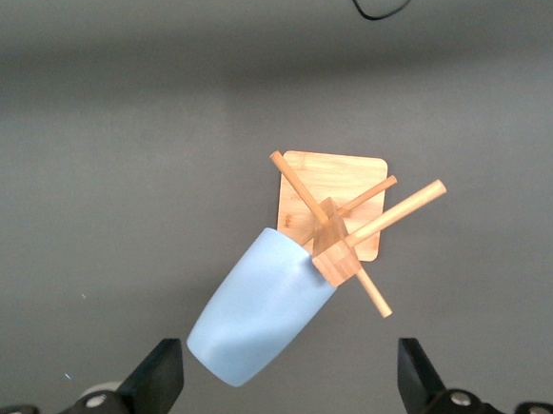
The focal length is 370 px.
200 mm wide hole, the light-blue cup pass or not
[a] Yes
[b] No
[a]

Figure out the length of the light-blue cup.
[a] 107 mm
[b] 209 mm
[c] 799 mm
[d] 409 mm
[a]

